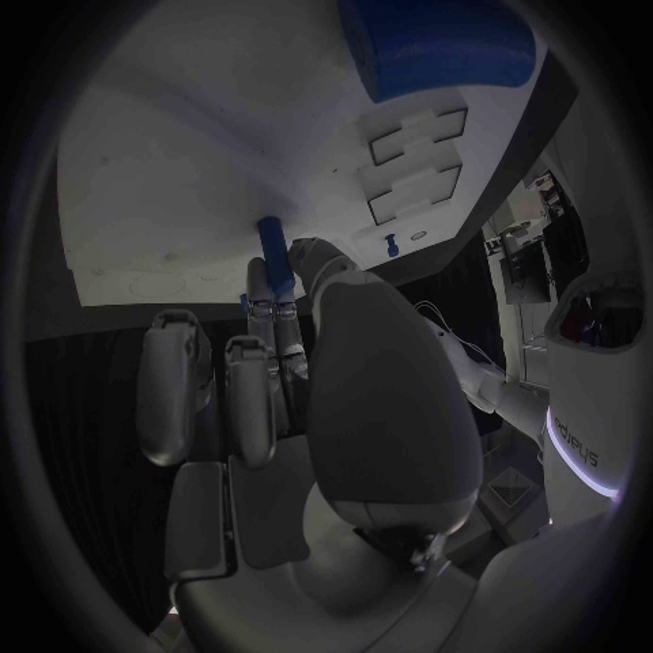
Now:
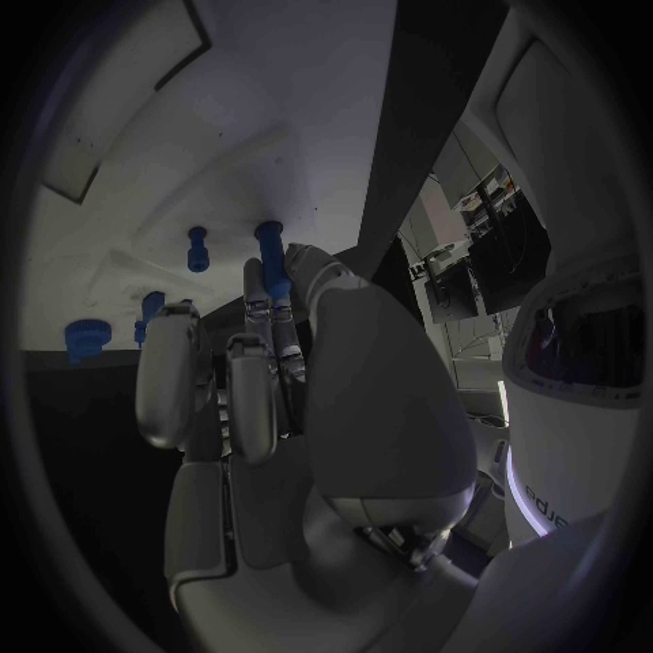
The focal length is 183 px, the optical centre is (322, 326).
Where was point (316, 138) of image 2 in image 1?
[454, 198]
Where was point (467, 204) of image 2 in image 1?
[541, 185]
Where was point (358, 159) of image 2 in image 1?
[468, 202]
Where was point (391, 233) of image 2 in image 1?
[476, 228]
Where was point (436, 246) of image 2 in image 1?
[512, 223]
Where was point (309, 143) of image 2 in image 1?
[450, 200]
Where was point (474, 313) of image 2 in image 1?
[547, 299]
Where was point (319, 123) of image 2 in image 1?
[457, 193]
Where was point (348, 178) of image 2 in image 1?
[461, 209]
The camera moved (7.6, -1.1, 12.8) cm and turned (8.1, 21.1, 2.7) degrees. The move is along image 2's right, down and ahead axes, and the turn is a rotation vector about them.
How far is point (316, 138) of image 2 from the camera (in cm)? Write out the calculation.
Match in image 1: (454, 198)
Lens distortion: too large to triangulate
Depth ≈ 7.9 cm
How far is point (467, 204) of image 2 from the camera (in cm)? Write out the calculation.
Match in image 1: (541, 185)
Lens distortion: too large to triangulate
Depth ≈ 72.7 cm
